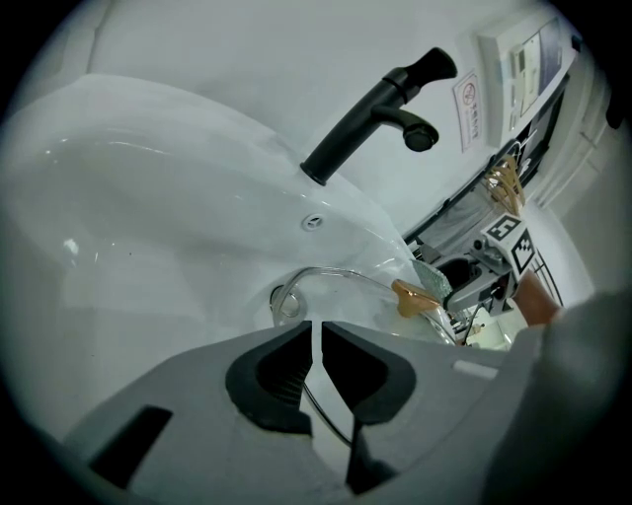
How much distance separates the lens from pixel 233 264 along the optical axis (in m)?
0.168

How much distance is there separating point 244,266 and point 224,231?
55 mm

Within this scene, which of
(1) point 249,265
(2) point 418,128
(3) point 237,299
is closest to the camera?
(2) point 418,128

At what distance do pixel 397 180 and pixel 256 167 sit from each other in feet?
1.253

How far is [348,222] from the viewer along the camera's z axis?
21.7 centimetres

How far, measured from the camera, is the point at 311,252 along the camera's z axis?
230 millimetres

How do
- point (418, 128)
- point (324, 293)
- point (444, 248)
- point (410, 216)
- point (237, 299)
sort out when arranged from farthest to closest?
point (444, 248), point (410, 216), point (324, 293), point (237, 299), point (418, 128)

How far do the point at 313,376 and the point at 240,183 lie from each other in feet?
0.781

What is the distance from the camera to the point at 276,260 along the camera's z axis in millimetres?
209

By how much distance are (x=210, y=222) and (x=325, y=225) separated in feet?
0.450

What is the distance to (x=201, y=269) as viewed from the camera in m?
0.139

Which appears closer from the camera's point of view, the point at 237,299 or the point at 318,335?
the point at 237,299

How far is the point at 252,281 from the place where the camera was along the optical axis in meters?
0.179

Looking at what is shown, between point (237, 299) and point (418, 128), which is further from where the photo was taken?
point (237, 299)

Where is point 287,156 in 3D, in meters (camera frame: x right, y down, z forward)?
(-0.037, -0.120, 0.171)

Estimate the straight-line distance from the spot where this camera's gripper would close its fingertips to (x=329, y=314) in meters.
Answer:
0.137

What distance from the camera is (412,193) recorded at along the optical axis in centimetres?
41.4

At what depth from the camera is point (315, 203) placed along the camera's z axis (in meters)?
0.170

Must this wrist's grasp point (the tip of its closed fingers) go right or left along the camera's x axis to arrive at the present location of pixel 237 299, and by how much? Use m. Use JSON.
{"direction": "left", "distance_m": 0.100}

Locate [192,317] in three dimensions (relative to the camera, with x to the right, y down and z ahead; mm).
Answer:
(-124, 67, 116)

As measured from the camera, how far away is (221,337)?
0.422 ft

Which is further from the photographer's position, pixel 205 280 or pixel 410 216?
pixel 410 216

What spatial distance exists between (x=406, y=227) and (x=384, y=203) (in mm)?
215

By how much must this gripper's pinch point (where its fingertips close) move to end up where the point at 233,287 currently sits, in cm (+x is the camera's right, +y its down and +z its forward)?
(-10.6, -0.9, 5.0)

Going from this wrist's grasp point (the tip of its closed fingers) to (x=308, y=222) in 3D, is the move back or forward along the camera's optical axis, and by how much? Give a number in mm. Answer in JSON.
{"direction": "forward", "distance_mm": 74}

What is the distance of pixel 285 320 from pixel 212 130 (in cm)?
23.0

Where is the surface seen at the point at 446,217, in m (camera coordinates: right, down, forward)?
(0.844, -0.211, 0.776)
